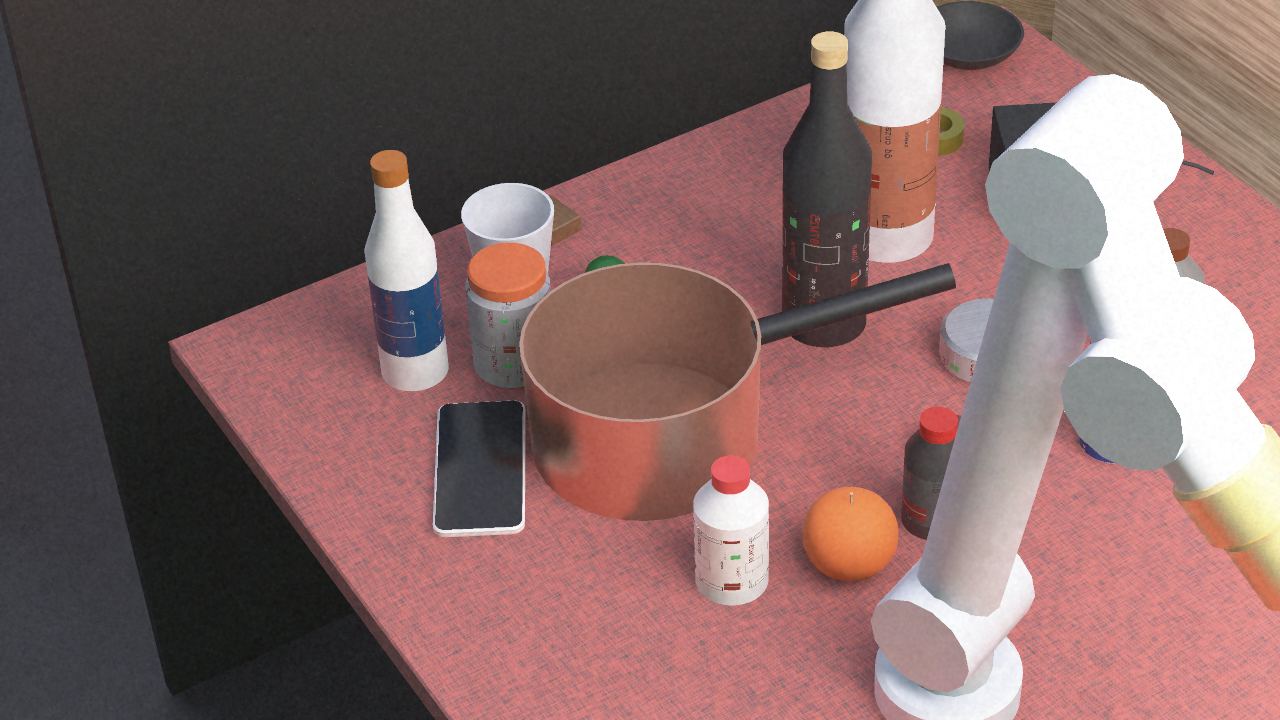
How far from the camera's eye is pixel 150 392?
2605 mm

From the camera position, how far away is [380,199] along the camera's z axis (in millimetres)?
2058

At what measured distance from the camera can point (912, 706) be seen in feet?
6.051

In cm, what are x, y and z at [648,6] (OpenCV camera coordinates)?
(0.9, -38.3, 267.9)

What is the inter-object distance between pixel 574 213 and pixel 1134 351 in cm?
92.2

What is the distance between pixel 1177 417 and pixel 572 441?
2.132 feet

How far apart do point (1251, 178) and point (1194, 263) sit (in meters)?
0.417

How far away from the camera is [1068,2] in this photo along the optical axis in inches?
103.84

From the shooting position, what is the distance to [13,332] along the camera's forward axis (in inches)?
133.26

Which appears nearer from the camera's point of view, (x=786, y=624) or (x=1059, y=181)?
(x=1059, y=181)

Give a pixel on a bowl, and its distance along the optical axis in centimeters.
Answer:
(979, 34), 254.9 centimeters

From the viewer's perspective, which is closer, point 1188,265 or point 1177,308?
point 1177,308

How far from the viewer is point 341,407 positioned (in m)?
2.165

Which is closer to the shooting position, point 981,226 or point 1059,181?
point 1059,181

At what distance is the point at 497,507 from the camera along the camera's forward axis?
205.4cm

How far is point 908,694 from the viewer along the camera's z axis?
1.853m

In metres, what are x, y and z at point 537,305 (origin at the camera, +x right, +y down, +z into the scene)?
(-0.086, -0.046, 2.081)

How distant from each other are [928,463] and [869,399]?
0.621 feet
